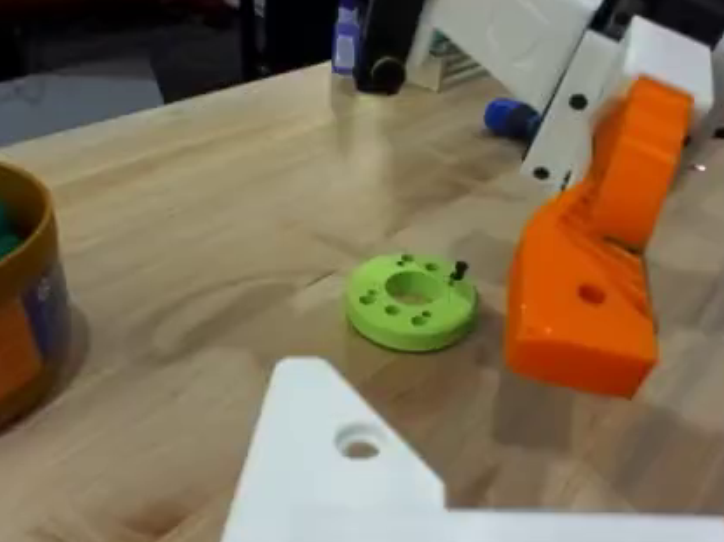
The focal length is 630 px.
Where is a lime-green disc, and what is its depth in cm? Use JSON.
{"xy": [412, 300], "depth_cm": 44.4}
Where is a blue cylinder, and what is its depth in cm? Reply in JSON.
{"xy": [505, 115], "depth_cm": 67.2}
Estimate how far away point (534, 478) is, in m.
0.34
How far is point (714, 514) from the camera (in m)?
0.34
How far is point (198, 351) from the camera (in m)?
0.39
